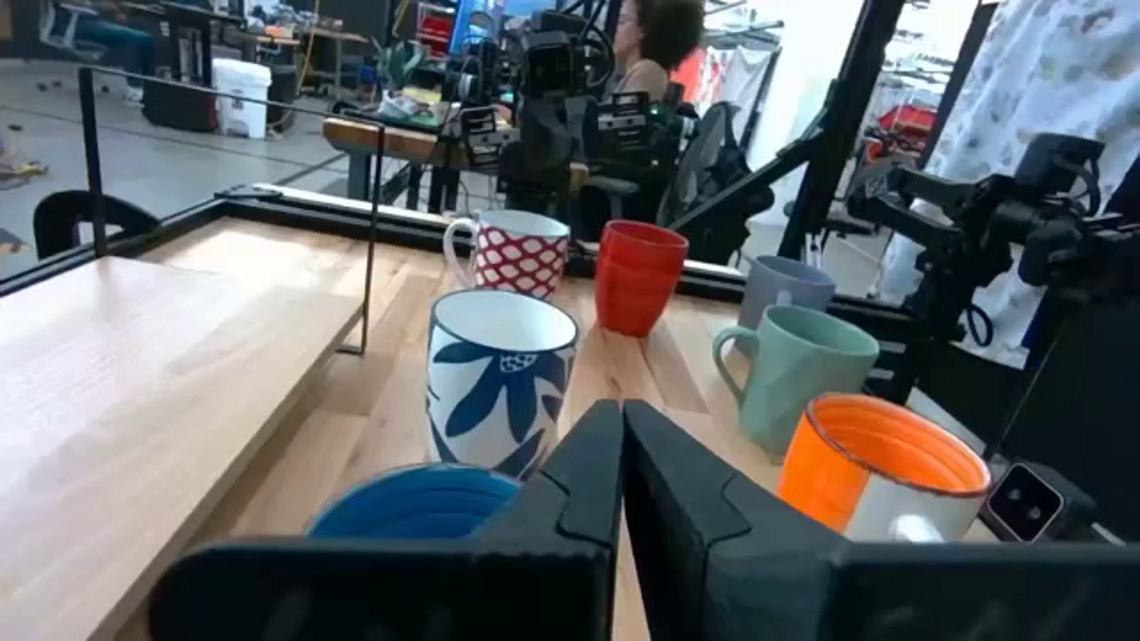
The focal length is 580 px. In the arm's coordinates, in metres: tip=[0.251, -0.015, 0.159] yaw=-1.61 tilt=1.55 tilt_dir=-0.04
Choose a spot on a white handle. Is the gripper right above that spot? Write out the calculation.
White handle: at (912, 527)
Spot straight below the gripper: below the image
Gap right in the image: about 0.158 m
Gap up in the image: about 0.109 m
Image right, in the arm's axes = (cos(yaw), sin(yaw)) = (cos(-1.61), sin(-1.61)) = (-0.039, -0.999)
Image up, in the arm's axes = (-sin(yaw), cos(yaw)) = (0.999, -0.039)
Move = gap right * image right + gap up * image up = 0.158 * (-0.039, -0.999) + 0.109 * (0.999, -0.039) = (0.103, -0.162) m
New position = tip + move = (0.251, -0.015) + (0.103, -0.162) = (0.354, -0.177) m
Length of the move = sqrt(0.103^2 + (-0.162)^2) = 0.192 m
Lined up (within 0.02 m)? 0.192 >= 0.02, so no
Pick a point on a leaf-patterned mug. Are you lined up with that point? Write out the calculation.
Leaf-patterned mug: at (512, 417)
Spot straight below the gripper: below the image
Gap right in the image: about -0.026 m
Gap up in the image: about 0.177 m
Image right, in the arm's axes = (cos(yaw), sin(yaw)) = (cos(-1.61), sin(-1.61)) = (-0.039, -0.999)
Image up, in the arm's axes = (-sin(yaw), cos(yaw)) = (0.999, -0.039)
Move = gap right * image right + gap up * image up = -0.026 * (-0.039, -0.999) + 0.177 * (0.999, -0.039) = (0.178, 0.019) m
New position = tip + move = (0.251, -0.015) + (0.178, 0.019) = (0.429, 0.004) m
Length of the move = sqrt(0.178^2 + 0.019^2) = 0.179 m
Lined up (within 0.02 m)? 0.179 >= 0.02, so no
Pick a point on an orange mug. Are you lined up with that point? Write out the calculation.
Orange mug: at (880, 474)
Spot straight below the gripper: below the image
Gap right in the image: about 0.142 m
Gap up in the image: about 0.122 m
Image right, in the arm's axes = (cos(yaw), sin(yaw)) = (cos(-1.61), sin(-1.61)) = (-0.039, -0.999)
Image up, in the arm's axes = (-sin(yaw), cos(yaw)) = (0.999, -0.039)
Move = gap right * image right + gap up * image up = 0.142 * (-0.039, -0.999) + 0.122 * (0.999, -0.039) = (0.116, -0.147) m
New position = tip + move = (0.251, -0.015) + (0.116, -0.147) = (0.367, -0.162) m
Length of the move = sqrt(0.116^2 + (-0.147)^2) = 0.187 m
Lined up (within 0.02 m)? 0.187 >= 0.02, so no
